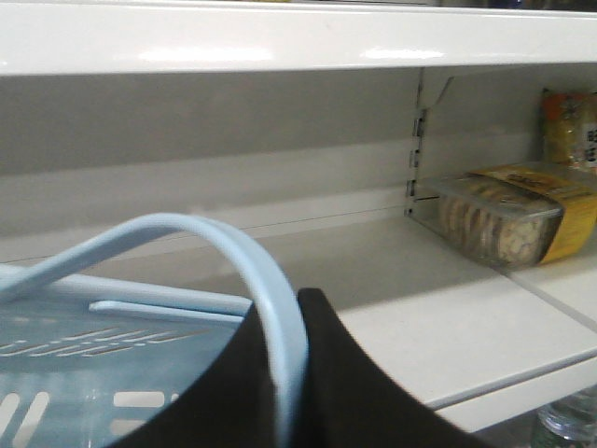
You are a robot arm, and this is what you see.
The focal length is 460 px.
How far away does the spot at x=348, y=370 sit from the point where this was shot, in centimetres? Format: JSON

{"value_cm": 7.8}

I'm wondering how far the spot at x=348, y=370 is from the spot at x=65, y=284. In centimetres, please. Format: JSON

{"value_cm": 13.1}

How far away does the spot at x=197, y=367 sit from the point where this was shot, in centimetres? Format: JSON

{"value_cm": 25.3}

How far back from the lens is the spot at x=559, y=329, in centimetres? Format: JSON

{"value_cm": 47.9}

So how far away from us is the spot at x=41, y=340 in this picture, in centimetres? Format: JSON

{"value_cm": 23.9}

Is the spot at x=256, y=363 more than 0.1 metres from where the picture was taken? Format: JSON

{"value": false}

